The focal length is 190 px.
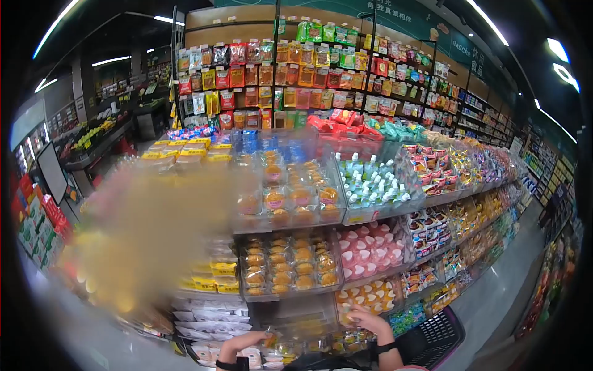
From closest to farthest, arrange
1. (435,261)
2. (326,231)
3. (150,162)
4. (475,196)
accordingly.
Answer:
(150,162) → (326,231) → (435,261) → (475,196)

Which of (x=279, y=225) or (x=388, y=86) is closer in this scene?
(x=279, y=225)

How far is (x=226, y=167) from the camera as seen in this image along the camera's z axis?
45.4cm

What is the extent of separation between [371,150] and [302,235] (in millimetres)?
437

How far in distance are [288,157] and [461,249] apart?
1186mm

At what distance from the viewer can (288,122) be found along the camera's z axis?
2341mm

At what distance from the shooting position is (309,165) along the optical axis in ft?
2.10

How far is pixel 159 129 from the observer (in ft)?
9.38

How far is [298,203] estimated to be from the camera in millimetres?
486

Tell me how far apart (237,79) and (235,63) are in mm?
197

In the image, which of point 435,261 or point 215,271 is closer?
point 215,271

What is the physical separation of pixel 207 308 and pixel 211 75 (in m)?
2.12

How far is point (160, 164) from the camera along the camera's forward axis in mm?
386

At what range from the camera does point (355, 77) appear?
2060 mm

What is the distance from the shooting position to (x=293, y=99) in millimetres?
2179

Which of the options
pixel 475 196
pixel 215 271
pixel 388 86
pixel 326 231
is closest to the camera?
pixel 215 271

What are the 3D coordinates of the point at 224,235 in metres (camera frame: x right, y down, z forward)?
(-0.195, 0.154, 0.455)

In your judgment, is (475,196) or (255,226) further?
(475,196)

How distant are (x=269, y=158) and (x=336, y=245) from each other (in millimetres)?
352

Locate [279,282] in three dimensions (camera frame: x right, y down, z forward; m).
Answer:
(-0.057, 0.305, 0.488)

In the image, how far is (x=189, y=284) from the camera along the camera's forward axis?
0.45m

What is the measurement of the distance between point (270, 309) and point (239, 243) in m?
0.44

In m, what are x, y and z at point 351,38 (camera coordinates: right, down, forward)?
(0.623, -1.631, 1.766)
